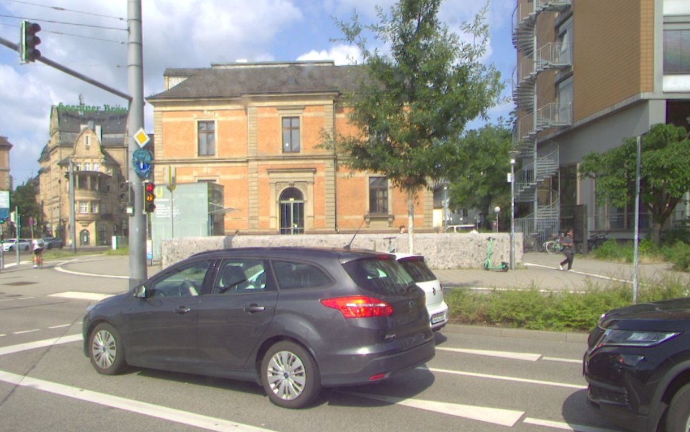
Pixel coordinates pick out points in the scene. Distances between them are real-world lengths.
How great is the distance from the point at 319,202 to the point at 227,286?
33.0 meters

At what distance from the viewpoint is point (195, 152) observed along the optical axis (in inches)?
1565

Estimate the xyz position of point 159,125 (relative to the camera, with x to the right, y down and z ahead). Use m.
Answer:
(-13.45, -6.26, 39.67)

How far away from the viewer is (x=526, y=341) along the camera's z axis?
29.5 feet

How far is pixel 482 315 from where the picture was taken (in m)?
10.1

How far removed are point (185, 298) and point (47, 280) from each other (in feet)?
59.3

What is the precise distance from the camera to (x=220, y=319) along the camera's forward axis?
18.0 ft

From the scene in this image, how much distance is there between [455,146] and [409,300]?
17.8 feet

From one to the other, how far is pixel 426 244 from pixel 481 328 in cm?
1192

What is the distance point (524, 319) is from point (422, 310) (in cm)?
448

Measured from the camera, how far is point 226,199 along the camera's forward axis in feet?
130

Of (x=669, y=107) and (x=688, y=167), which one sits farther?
(x=669, y=107)

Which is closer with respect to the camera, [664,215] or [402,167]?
[402,167]

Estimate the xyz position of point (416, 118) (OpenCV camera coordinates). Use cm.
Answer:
(133, -176, 1066)

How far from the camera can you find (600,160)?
27871 mm

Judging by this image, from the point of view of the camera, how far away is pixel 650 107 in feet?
93.1

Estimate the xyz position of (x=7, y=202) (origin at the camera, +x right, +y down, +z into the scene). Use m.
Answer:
(-16.08, -0.62, 25.45)

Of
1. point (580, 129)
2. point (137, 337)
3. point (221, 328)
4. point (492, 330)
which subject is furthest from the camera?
point (580, 129)

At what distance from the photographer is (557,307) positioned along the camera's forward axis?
958 centimetres

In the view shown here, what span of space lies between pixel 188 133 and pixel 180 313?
1418 inches

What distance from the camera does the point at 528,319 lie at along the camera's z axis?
978 centimetres

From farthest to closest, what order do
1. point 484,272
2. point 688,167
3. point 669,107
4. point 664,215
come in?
point 669,107 > point 664,215 > point 688,167 > point 484,272

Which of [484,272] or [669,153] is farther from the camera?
[669,153]
